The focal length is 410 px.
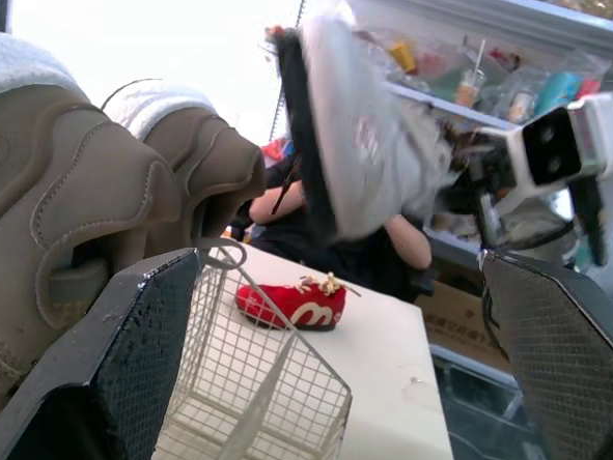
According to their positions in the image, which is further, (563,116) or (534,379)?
(563,116)

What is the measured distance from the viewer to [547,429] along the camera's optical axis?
0.247ft

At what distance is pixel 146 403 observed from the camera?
0.07 metres

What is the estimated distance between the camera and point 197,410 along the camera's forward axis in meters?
0.41

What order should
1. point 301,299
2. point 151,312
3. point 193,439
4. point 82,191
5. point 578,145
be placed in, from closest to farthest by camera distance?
point 151,312 → point 82,191 → point 578,145 → point 193,439 → point 301,299

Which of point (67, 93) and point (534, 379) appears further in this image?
point (67, 93)

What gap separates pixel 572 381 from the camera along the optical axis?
68 mm

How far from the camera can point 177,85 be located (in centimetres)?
26.1

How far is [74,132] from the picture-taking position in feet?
0.50

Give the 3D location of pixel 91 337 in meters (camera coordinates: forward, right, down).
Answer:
(0.061, -0.032, 0.016)

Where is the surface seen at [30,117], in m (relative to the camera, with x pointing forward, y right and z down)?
(0.148, -0.101, -0.041)

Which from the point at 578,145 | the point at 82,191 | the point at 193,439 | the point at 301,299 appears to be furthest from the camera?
the point at 301,299

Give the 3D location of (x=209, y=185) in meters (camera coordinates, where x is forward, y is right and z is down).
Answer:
(0.234, -0.056, -0.025)

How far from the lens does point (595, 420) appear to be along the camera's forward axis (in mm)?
63

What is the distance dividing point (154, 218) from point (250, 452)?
321mm

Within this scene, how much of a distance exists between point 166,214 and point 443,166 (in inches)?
6.74

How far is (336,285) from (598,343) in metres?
0.59

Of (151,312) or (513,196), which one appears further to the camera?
(513,196)

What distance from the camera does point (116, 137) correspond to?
0.16 metres

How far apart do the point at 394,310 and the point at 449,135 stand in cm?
57.3

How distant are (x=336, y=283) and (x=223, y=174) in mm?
443

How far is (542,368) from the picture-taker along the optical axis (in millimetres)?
76
